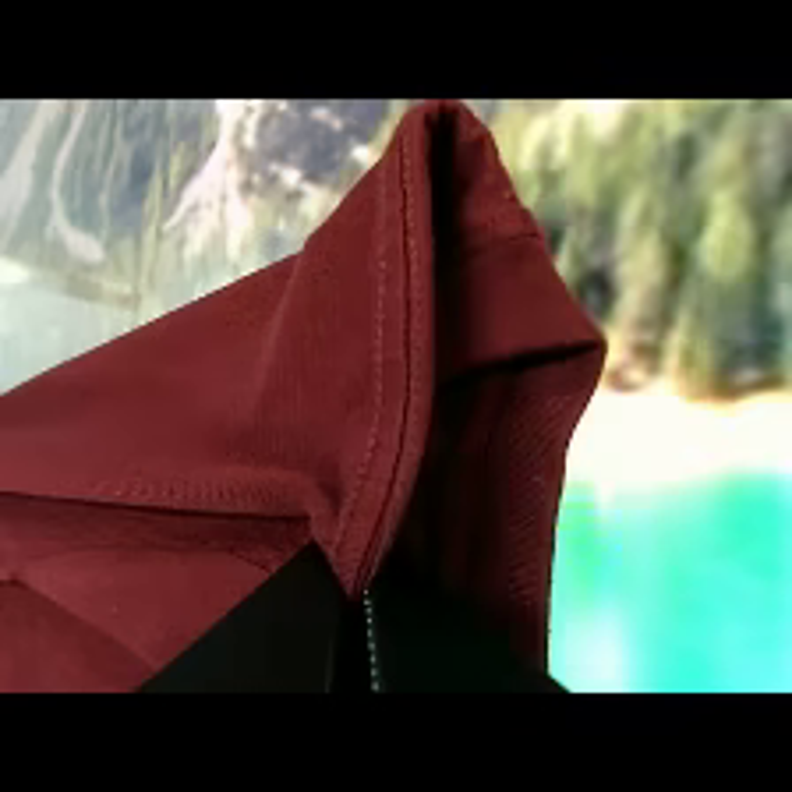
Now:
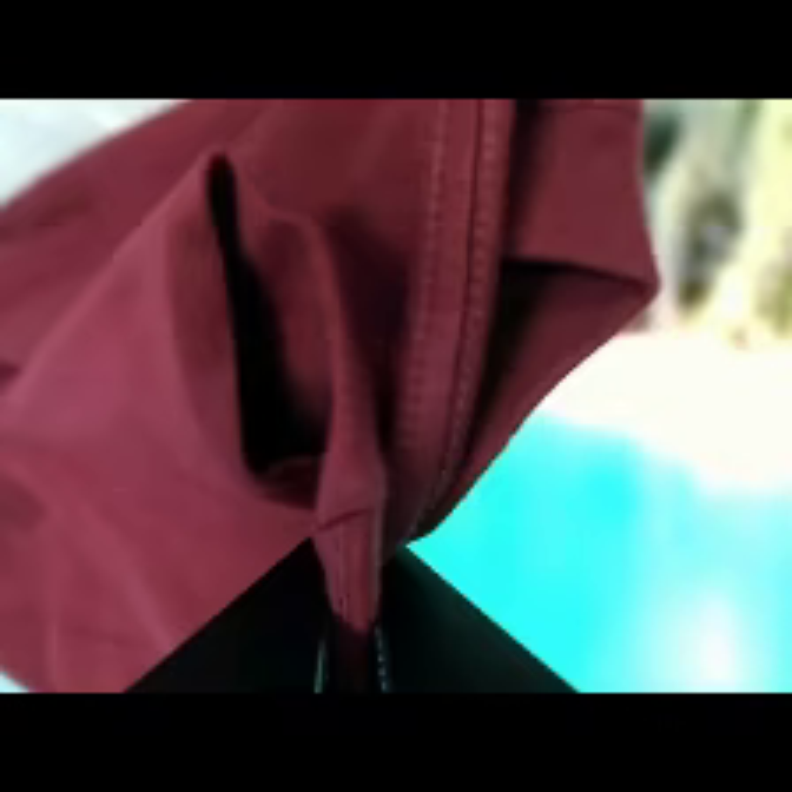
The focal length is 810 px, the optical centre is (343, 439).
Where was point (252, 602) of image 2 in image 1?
on the gripper
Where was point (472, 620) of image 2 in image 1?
on the gripper
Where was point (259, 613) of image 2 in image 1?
on the gripper
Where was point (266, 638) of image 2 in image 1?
on the gripper
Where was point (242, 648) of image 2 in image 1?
on the gripper
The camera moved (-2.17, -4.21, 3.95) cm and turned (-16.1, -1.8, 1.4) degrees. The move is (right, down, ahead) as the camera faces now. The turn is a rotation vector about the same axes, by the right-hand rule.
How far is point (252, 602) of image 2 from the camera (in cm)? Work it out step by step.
In image 1: it moves with the camera, so can't triangulate
Depth by eye ≈ 15.0 cm
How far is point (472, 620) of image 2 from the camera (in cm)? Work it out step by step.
In image 1: it moves with the camera, so can't triangulate
Depth by eye ≈ 14.4 cm
